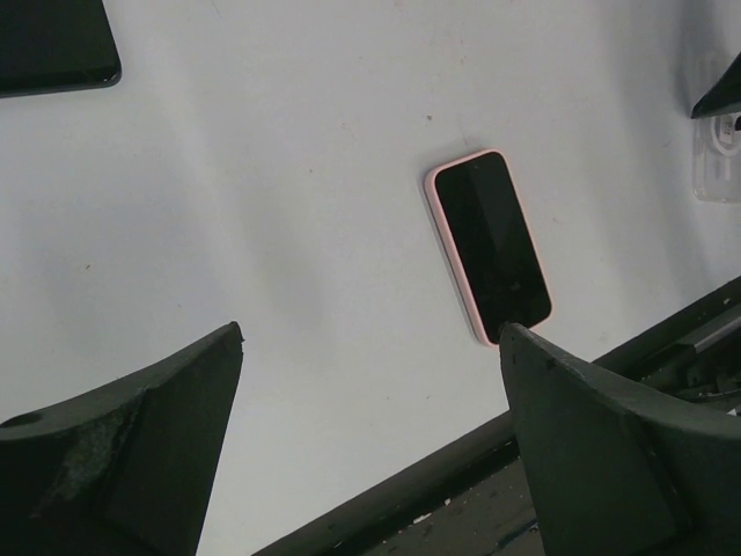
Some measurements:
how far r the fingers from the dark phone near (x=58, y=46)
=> 10.2 in, roughly.
